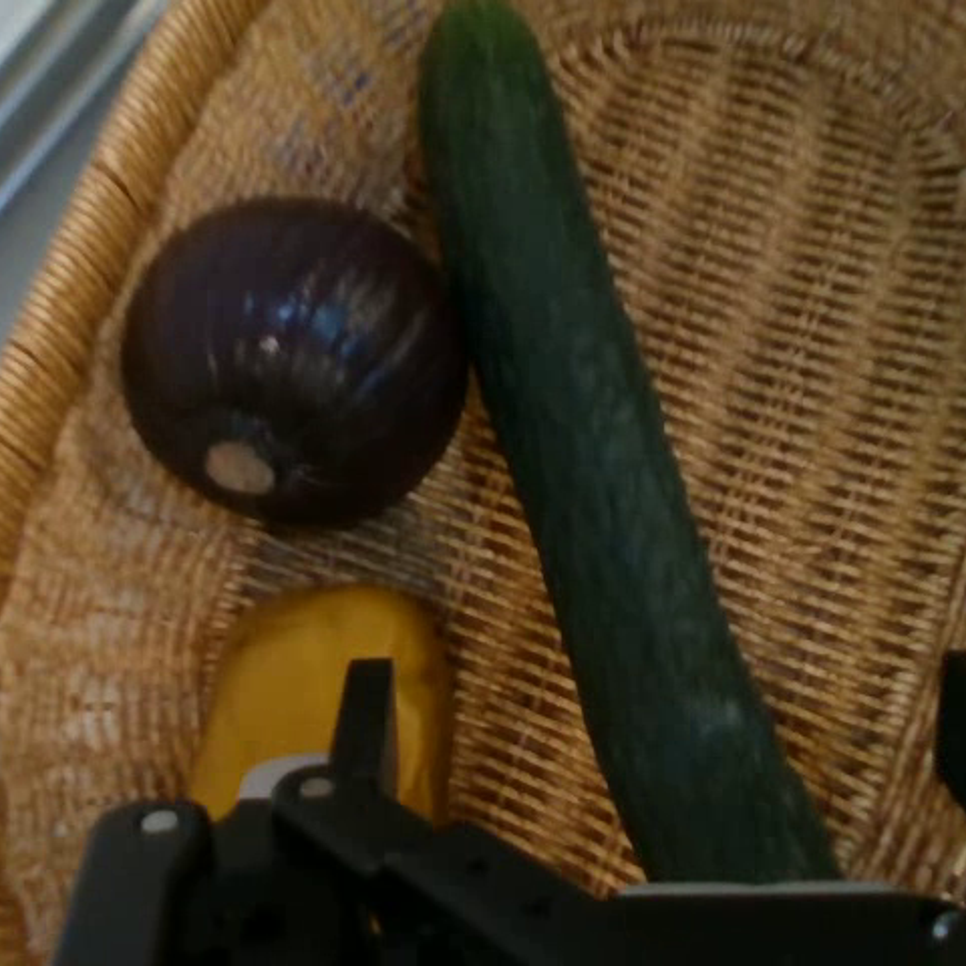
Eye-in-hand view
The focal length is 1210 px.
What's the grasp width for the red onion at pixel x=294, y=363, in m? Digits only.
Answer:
0.081
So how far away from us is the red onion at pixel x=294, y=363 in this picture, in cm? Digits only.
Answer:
26.5
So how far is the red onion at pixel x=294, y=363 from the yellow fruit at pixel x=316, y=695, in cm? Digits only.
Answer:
7.2
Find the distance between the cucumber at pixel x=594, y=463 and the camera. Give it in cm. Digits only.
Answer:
26.3
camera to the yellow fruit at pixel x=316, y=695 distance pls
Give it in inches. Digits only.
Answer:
10.4
